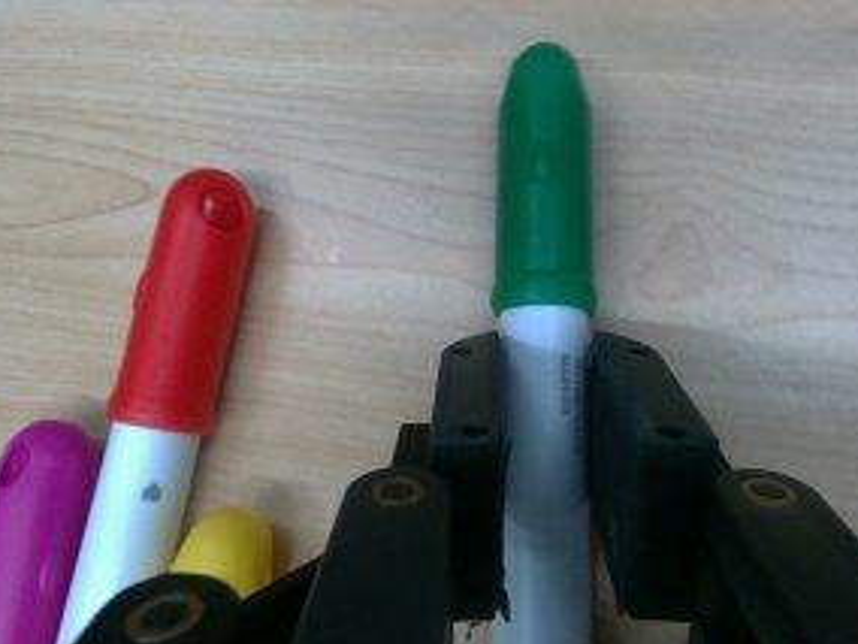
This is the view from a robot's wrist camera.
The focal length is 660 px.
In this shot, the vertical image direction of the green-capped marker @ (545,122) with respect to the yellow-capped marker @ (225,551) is up.
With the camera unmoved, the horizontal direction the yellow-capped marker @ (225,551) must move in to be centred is right.
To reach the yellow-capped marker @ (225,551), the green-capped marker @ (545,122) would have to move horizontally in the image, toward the left.
